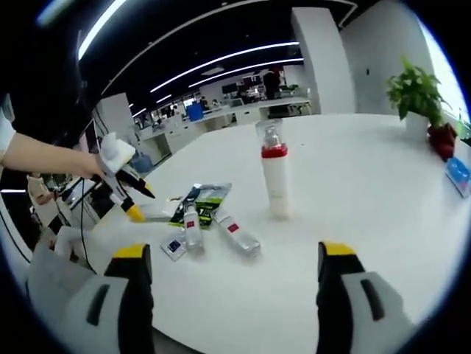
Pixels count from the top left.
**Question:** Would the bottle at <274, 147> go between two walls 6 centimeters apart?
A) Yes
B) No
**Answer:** A

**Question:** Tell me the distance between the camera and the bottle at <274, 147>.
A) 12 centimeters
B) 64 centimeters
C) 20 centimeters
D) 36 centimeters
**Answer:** C

